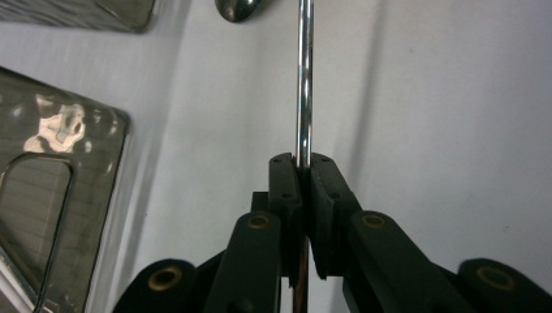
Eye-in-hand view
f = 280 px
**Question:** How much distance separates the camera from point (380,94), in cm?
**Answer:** 13.9

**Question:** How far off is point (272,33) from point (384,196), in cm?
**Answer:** 10.5

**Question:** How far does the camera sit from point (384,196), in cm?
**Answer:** 13.4

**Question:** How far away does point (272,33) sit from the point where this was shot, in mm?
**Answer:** 157

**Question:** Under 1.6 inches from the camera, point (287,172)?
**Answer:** Nope

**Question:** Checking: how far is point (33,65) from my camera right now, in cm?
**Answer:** 20.4

